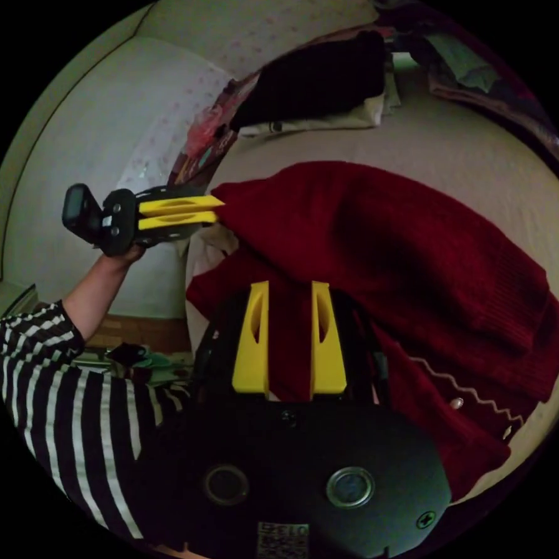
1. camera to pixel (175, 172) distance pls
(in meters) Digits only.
1.533
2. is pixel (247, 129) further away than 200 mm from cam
yes
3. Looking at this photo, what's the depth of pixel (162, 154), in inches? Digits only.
53.4
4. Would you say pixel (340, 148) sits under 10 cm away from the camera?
no
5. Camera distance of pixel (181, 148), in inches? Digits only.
56.4
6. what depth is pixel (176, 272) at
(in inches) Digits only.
74.0
